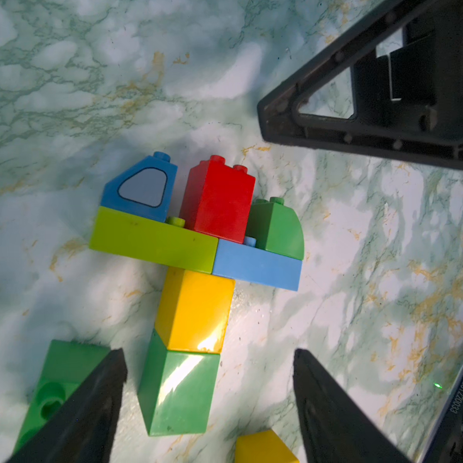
Does the light blue bar at pixel column 258, row 266 lie within 0.023 meters of the gripper's aim line? (Y/N) N
which direction does the single green brick at pixel column 62, row 384 need to be dragged to reach the light blue bar at pixel column 258, row 266, right or left? right
When the single green brick at pixel column 62, row 384 is moved to the yellow brick at pixel column 194, row 311, does it go right or left in the photo? right
Which way should the gripper move sideways to get away from the lime bar at pixel column 150, row 241, left or right? right
